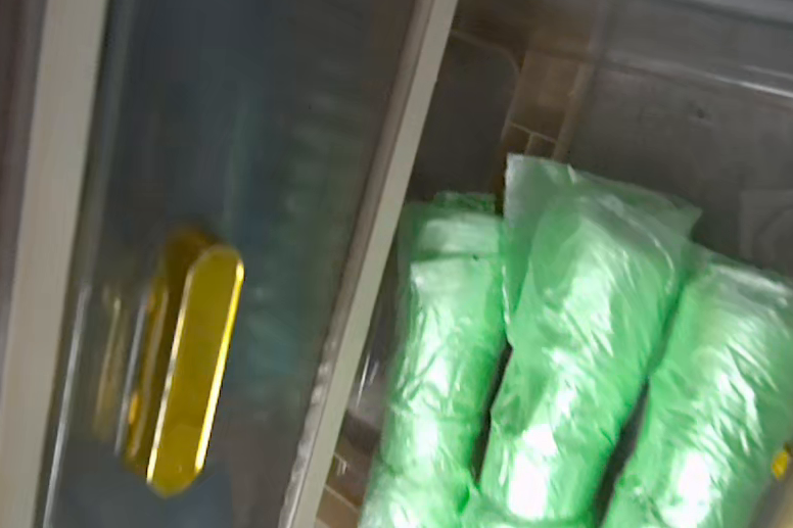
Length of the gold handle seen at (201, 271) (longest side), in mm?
47 millimetres
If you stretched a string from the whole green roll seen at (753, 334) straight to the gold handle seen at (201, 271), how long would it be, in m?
0.118 metres
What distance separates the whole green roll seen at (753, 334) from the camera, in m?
0.158 metres
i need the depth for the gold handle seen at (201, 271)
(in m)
0.123 metres
